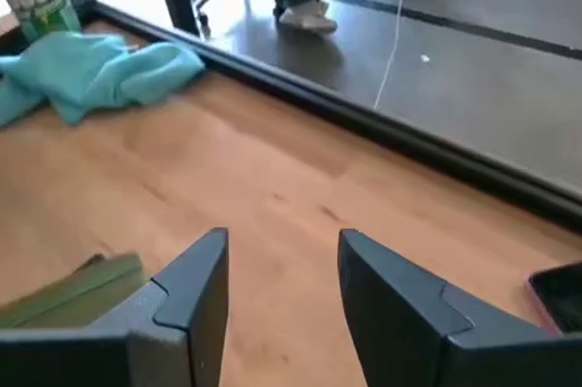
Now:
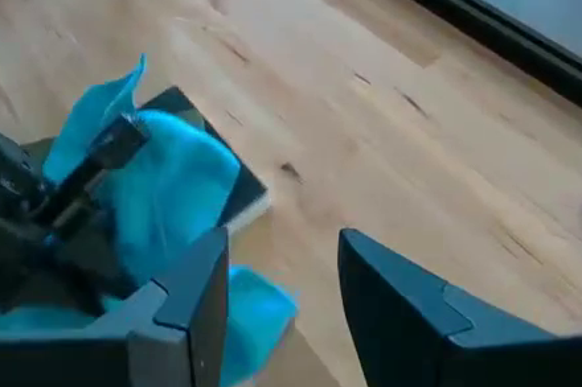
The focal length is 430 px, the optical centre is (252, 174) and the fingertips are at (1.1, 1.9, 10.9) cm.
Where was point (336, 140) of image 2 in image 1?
[263, 264]
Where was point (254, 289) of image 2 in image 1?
out of view
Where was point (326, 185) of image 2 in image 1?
[258, 316]
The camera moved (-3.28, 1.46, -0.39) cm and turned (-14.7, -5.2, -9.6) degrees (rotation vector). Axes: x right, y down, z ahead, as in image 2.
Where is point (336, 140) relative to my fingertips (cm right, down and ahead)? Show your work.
Same point in image 1: (263, 264)
Lens distortion: small
Corrected for the turn = (263, 264) rotated by (14.7, 5.2, 9.6) degrees = (296, 157)
Shift in x = 296 - 336 = -40 px
Pixels from centre = 296 - 252 = 44 px
Depth = (focal length × move right - pixels from centre × move ahead) / shift = (430 × (-3.28) - 44 × (-0.39)) / (-40) = (-1410.4 - (-17.16)) / (-40) = -1393.24 / (-40) = 34.8 cm
Right of the camera = (x - centre x) × depth / focal length = (336 - 252) × 34.8 / 430 = 6.8 cm
Down from the camera = (y - centre y) × depth / focal length = (140 - 174) × 34.8 / 430 = -2.8 cm
From the fingertips = (right, down, depth) - fingertips = (6.8, -2.8, 34.8) - (1.1, 1.9, 10.9) = (5.7, -4.7, 23.9) cm
Would closing now pinch that exact spot? no
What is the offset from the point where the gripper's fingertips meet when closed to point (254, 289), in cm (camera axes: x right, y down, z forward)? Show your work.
Same point in image 1: out of view, so can't triangulate
Depth by eye ≈ 27.8 cm
Right of the camera = (x - centre x) × depth / focal length = (254 - 252) × 27.8 / 430 = 0.1 cm
Down from the camera = (y - centre y) × depth / focal length = (289 - 174) × 27.8 / 430 = 7.4 cm
From the fingertips = (right, down, depth) - fingertips = (0.1, 7.4, 27.8) - (1.1, 1.9, 10.9) = (-1.0, 5.5, 16.9) cm
Would closing now pinch that exact spot? no
